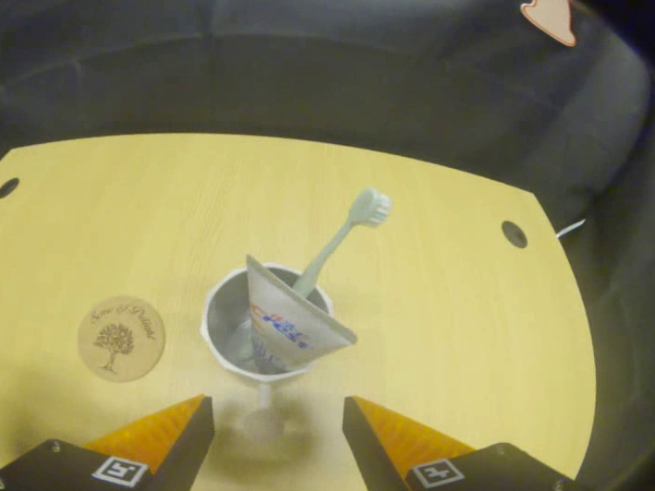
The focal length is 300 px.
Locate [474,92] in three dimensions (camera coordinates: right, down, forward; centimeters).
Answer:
(26.5, -30.2, 40.7)

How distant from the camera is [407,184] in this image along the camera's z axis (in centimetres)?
42.7

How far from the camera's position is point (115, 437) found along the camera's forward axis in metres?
0.07

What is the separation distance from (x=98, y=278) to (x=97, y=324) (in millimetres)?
59

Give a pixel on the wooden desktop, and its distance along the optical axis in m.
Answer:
(449,335), 0.279 m

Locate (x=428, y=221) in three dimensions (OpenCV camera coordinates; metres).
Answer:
(0.135, -0.038, 0.382)

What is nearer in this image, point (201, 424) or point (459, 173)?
point (201, 424)

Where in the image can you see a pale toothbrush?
(343, 233)

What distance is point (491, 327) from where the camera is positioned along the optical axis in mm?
295

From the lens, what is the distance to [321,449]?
189 mm

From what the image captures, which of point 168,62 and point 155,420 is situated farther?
point 168,62

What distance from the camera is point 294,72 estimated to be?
1.328 ft

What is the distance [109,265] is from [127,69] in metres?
0.43

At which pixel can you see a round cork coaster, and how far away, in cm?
(122,339), 20.3 cm

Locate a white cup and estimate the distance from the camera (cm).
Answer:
[224, 320], 18.3 cm

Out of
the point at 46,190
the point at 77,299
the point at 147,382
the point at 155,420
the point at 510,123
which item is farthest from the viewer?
the point at 510,123

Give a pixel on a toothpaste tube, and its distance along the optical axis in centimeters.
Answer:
[292, 320], 10.0 centimeters

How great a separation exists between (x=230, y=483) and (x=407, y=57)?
2.069ft

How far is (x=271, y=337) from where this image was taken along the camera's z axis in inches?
4.63

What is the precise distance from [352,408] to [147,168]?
403 mm

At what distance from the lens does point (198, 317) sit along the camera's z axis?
23.9 centimetres

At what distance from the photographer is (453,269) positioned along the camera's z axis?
0.34 metres
